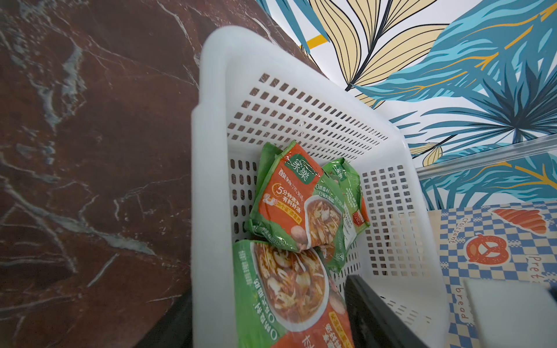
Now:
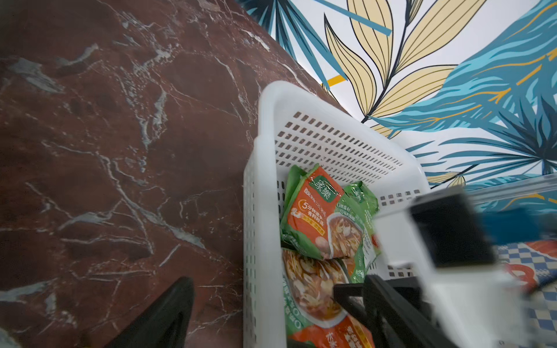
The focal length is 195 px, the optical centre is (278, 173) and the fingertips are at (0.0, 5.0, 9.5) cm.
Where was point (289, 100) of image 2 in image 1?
[250, 56]
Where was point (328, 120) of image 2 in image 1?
[304, 86]
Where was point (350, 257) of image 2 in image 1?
[328, 243]
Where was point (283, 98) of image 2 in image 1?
[240, 52]
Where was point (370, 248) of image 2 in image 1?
[350, 227]
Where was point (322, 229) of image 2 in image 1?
[299, 216]
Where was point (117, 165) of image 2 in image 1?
[2, 156]
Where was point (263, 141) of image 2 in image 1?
[206, 110]
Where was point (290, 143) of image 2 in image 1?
[259, 115]
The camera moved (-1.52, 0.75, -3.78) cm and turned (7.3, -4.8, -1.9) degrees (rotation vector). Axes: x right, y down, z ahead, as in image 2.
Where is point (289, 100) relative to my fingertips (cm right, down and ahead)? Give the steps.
Match in image 1: (250, 56)
Lens distortion: small, but non-square pixels can throw off triangulation
Depth: about 18.2 cm
Right of the camera: about 1.1 cm
Down from the camera: about -6.4 cm
Offset = (right, down, depth) - fingertips = (1.1, -6.4, 18.2) - (0.0, 5.0, 9.5) = (1.1, -11.4, 8.7) cm
Would the fingertips close on that exact spot? no
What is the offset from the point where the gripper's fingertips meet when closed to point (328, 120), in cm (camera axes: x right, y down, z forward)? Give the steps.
Match in image 1: (304, 86)
Lens distortion: small
Without the rotation = (304, 86) rotated by (-7.3, 4.8, 1.9) degrees = (322, 114)
Disparity in x = 322 - 328 = -6 px, too small to triangulate
Depth: about 21.3 cm
Right of the camera: about 5.5 cm
Down from the camera: about -5.4 cm
Offset = (right, down, depth) - fingertips = (5.5, -5.4, 21.3) - (0.0, 5.0, 9.5) = (5.5, -10.4, 11.8) cm
Would the fingertips close on that exact spot? no
